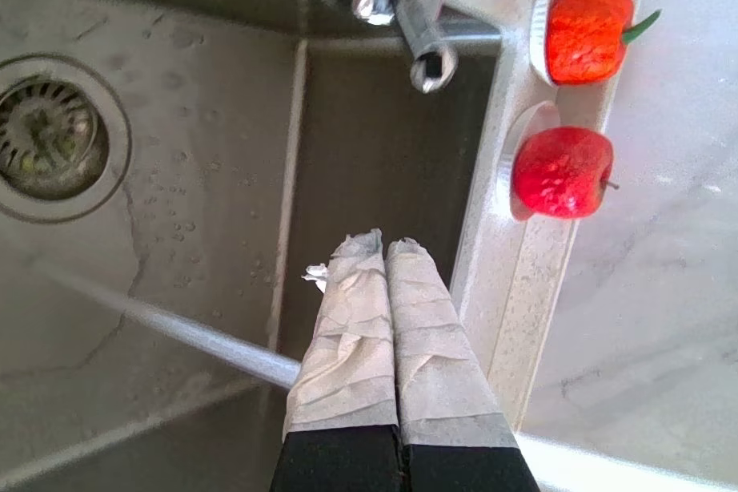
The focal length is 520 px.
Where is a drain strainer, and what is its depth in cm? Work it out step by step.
Pixel: (44, 138)
Endpoints: (15, 59), (73, 218)
Size in the image = sqrt((73 - 15)^2 + (218 - 59)^2) = 169 px
True size: about 10.7 cm
Depth = focal length * true size / size in the image = 520 * 10.7 / 169 = 32.9 cm
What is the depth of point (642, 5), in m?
0.435
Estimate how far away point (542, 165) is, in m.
0.426
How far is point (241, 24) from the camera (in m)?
0.438
